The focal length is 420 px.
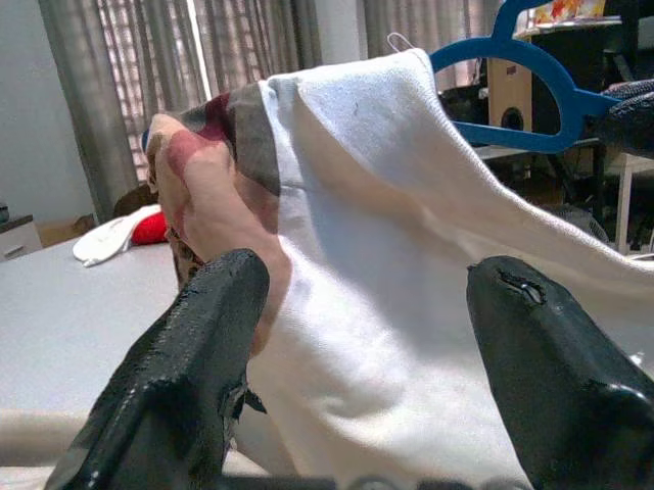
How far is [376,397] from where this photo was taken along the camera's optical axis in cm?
15.8

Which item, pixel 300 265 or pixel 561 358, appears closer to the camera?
pixel 561 358

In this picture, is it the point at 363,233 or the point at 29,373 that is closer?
the point at 363,233

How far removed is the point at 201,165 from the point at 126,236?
0.66 metres

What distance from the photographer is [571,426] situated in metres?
0.06

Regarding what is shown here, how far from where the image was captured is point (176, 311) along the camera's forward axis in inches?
2.77

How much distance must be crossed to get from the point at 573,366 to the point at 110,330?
0.44m

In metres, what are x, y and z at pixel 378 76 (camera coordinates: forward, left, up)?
(0.166, -0.021, 0.066)

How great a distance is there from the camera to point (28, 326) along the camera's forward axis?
46.2cm

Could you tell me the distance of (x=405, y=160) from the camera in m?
0.16

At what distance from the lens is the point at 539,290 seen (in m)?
0.08

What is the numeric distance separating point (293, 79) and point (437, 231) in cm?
9.4

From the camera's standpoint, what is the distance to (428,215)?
16.6cm

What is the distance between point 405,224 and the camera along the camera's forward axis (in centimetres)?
17.3

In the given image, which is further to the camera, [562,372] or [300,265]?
[300,265]

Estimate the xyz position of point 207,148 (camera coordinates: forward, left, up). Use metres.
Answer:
(0.191, 0.054, 0.042)

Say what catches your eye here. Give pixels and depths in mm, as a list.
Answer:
- cloth (388,256): 177 mm
